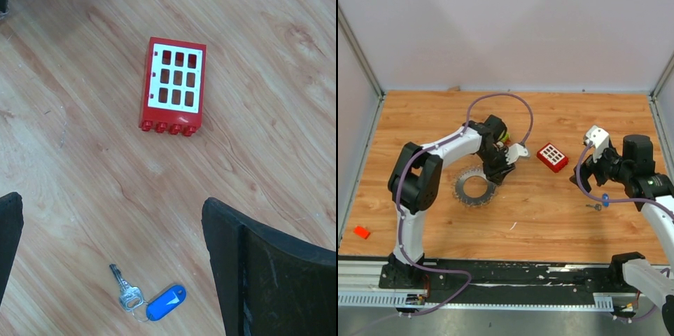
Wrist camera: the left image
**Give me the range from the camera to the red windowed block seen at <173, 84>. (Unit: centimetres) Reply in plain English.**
The red windowed block seen at <173, 84> has a depth from the camera of 32.1 cm.

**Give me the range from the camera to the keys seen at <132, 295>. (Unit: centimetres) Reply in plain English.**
The keys seen at <132, 295> has a depth from the camera of 31.7 cm.

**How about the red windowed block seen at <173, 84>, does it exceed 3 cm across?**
Yes.

